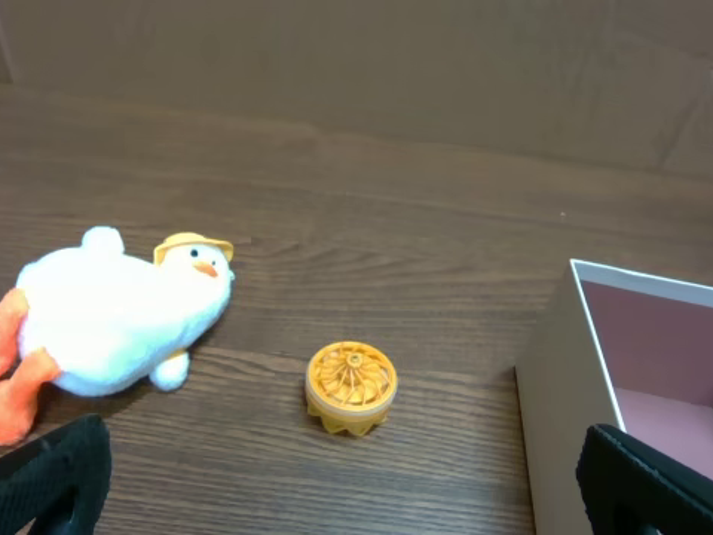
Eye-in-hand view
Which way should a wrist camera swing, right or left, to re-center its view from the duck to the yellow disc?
right
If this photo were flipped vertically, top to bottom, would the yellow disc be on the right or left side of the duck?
right
